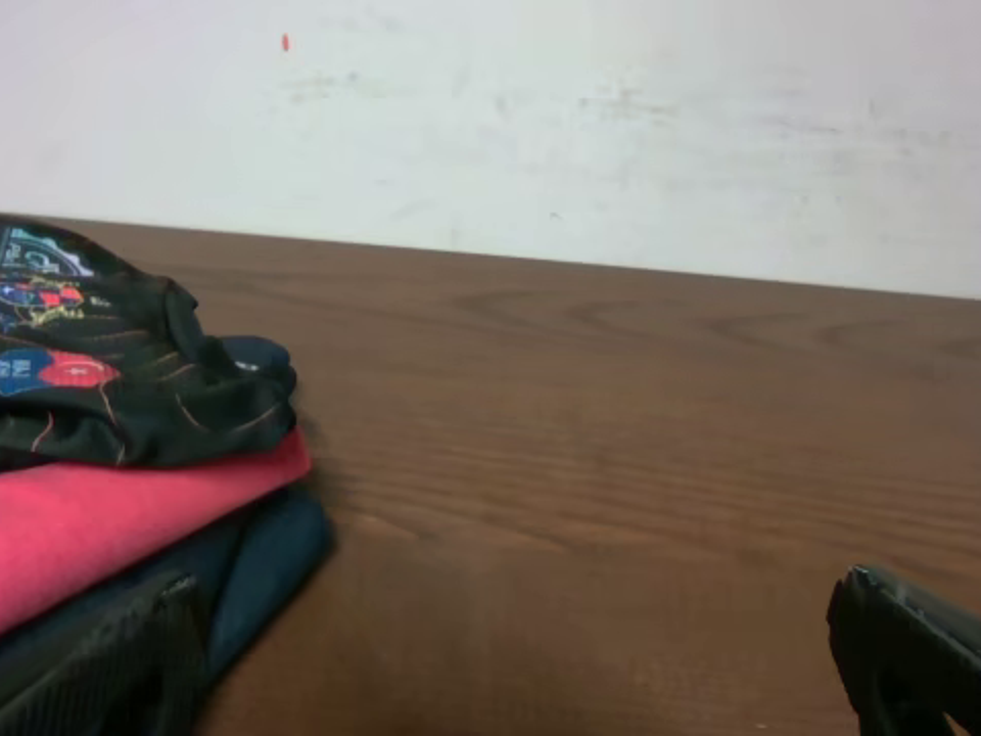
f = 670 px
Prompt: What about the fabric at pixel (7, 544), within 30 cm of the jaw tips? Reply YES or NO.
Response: YES.

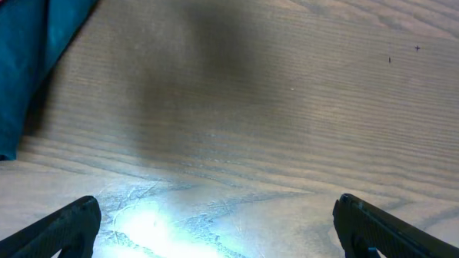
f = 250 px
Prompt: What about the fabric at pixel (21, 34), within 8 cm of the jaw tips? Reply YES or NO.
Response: NO.

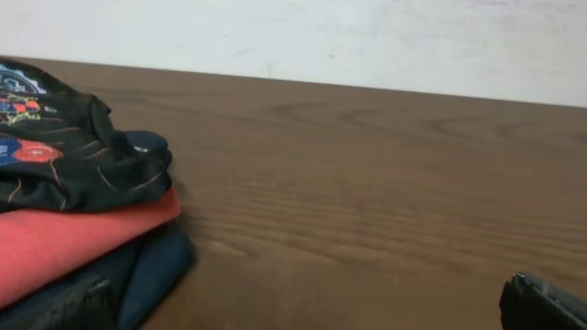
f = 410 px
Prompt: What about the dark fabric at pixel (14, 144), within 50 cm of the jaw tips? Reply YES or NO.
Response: YES.

